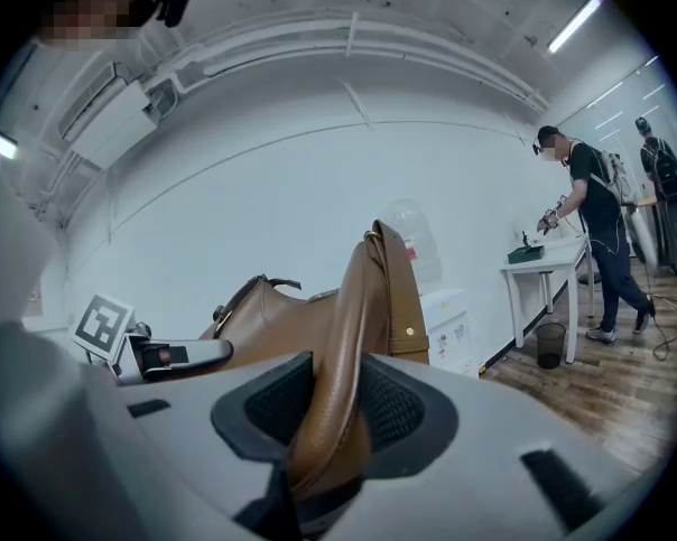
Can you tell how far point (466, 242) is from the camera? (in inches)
Roughly 41.8 inches from the viewpoint.
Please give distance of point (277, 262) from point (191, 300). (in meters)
They're about 0.665 meters apart.
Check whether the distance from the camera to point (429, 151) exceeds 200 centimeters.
no
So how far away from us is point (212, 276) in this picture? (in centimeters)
It's 92.0 centimeters away.
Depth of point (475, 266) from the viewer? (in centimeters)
Roughly 105.5 centimeters from the viewpoint.
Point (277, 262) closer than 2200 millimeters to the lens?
yes
